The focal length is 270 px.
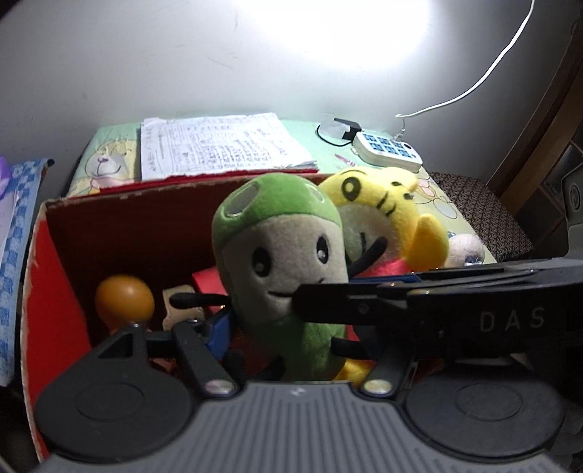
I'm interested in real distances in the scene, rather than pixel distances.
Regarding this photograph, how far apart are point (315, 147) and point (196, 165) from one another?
0.27 m

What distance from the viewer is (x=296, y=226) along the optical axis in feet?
0.38

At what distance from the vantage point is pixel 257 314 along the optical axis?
0.12 meters

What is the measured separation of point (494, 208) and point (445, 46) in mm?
783

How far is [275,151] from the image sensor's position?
1.506 feet

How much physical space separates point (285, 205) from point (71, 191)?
393mm

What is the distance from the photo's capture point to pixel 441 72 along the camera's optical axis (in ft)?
2.04

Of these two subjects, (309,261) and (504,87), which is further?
(504,87)

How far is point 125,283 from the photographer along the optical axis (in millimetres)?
192

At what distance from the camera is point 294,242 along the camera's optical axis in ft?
0.38

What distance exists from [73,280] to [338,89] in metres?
0.65

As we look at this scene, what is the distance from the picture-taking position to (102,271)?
19.2cm

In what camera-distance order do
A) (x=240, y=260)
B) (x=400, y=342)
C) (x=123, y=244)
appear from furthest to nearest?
(x=123, y=244)
(x=240, y=260)
(x=400, y=342)

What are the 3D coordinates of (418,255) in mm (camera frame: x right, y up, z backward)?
(85, -10, -182)

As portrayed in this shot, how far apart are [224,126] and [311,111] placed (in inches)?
9.27

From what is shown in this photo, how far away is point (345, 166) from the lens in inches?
21.16

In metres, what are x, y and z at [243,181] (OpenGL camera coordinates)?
(-0.045, 0.048, -0.209)

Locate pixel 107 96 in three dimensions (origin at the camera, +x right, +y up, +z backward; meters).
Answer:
(-0.387, 0.291, -0.382)

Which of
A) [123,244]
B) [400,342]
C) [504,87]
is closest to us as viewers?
[400,342]

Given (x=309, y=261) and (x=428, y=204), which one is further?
(x=428, y=204)

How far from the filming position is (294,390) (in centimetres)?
6.0

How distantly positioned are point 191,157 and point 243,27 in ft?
0.95

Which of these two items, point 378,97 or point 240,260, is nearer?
point 240,260
